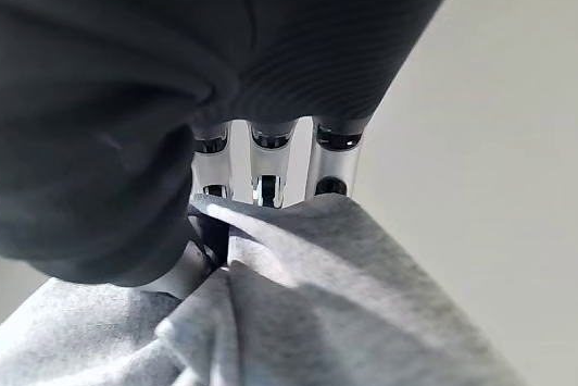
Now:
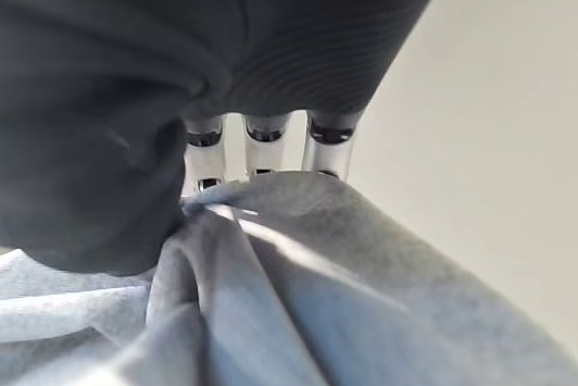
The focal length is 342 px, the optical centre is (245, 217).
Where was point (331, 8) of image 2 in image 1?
on the gripper
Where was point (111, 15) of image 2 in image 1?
on the gripper
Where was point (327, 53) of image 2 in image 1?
on the gripper
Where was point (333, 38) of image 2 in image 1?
on the gripper
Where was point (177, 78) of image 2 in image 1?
on the gripper
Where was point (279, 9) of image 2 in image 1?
on the gripper
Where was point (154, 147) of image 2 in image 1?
on the gripper
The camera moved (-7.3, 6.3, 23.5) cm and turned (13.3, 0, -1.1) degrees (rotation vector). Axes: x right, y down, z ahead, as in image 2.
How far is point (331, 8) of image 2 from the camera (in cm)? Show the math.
In image 1: it moves with the camera, so can't triangulate
Depth by eye ≈ 6.2 cm
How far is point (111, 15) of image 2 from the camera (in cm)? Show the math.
In image 1: it moves with the camera, so can't triangulate
Depth by eye ≈ 5.0 cm
